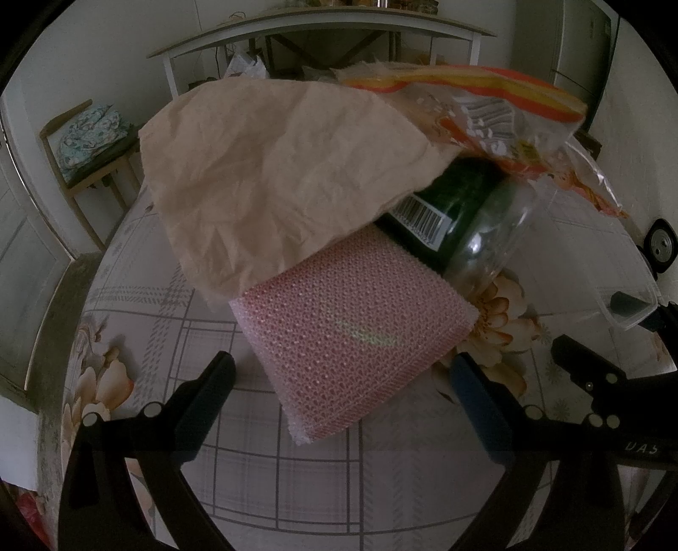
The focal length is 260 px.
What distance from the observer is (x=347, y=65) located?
1104mm

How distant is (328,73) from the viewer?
0.900 m
